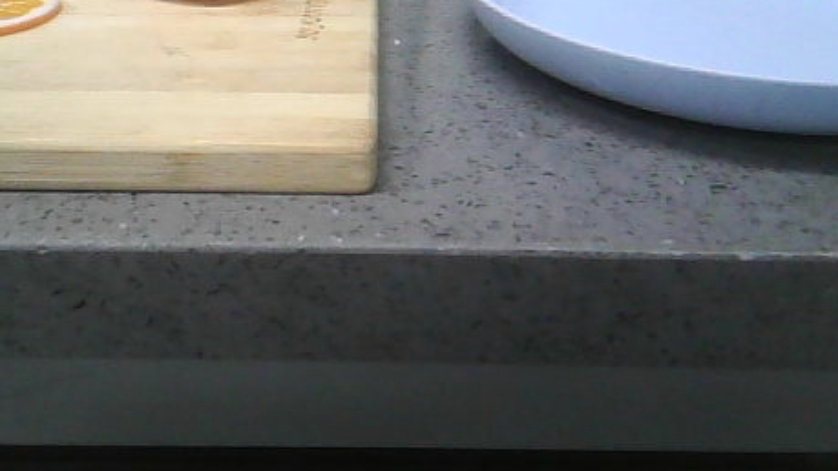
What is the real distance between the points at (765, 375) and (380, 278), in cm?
13.3
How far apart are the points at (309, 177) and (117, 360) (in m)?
0.09
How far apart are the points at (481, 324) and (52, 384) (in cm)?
14.1
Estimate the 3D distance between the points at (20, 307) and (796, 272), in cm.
21.5
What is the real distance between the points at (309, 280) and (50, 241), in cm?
7.1
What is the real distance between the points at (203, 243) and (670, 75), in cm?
15.0
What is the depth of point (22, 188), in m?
0.27
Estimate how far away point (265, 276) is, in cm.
24.8
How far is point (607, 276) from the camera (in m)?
0.24
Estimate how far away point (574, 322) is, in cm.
25.2
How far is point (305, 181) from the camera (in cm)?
26.5
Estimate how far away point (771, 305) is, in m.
0.25
